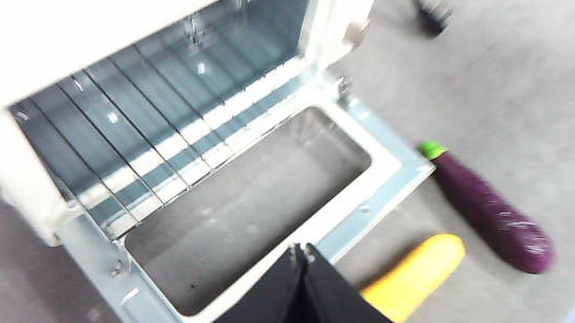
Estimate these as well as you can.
> Q: lateral offset of the dark purple eggplant-like vegetable at pixel <513, 235> from the end effector's fingertips. Use mm.
195 mm to the right.
> How far from the camera would you say the dark purple eggplant-like vegetable at pixel <513, 235> is? Use mm.
About 447 mm.
